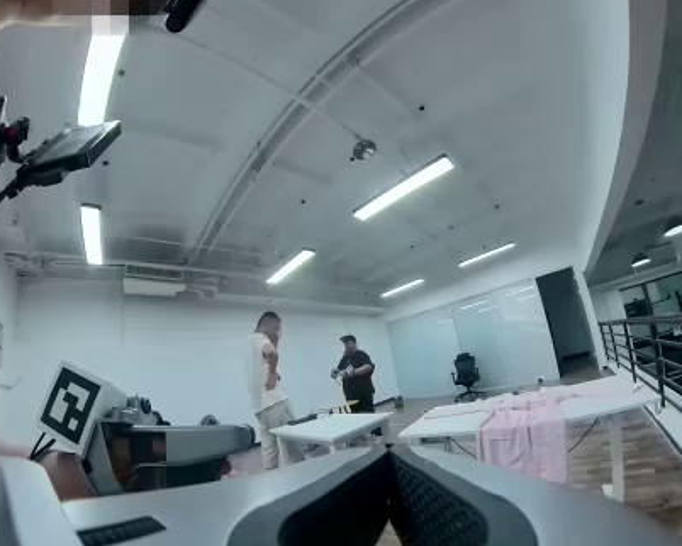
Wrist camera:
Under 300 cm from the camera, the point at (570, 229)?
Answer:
no
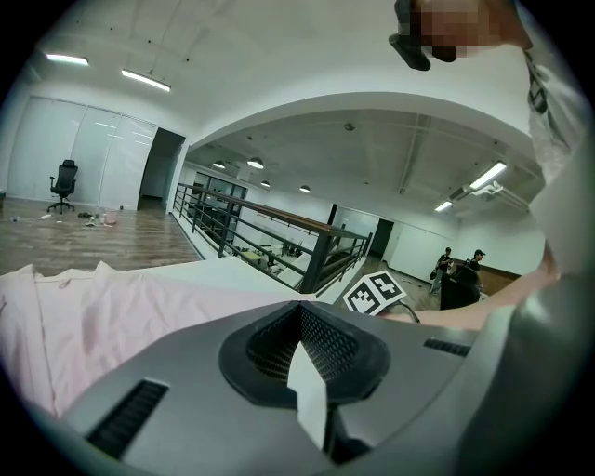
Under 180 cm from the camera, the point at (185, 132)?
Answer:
no
